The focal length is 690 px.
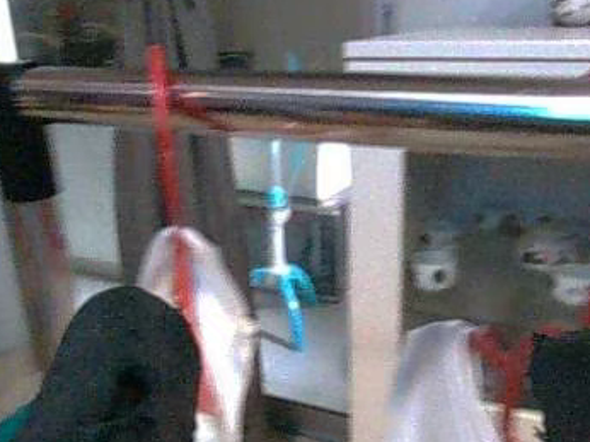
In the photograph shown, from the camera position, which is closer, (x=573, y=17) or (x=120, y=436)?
(x=120, y=436)

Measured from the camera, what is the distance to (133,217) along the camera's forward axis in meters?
1.23

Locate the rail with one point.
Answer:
[454,98]

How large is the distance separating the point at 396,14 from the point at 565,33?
0.34m

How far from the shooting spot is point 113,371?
2.98 inches

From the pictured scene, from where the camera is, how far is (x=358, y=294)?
80.7 cm

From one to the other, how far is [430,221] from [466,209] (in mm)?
75

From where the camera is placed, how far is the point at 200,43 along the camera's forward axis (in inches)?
43.76

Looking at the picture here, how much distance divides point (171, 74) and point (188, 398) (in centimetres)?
17.3

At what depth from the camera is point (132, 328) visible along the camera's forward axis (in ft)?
0.28

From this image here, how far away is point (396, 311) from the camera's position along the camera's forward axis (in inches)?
31.22

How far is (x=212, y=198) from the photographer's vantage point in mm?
1148

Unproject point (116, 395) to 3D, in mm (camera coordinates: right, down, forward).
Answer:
(-19, 19, 73)

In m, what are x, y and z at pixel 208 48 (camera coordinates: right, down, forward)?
(-0.134, -0.268, 1.116)

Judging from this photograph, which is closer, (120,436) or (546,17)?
(120,436)

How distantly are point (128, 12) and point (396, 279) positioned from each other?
2.132 ft

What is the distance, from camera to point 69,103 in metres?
0.27
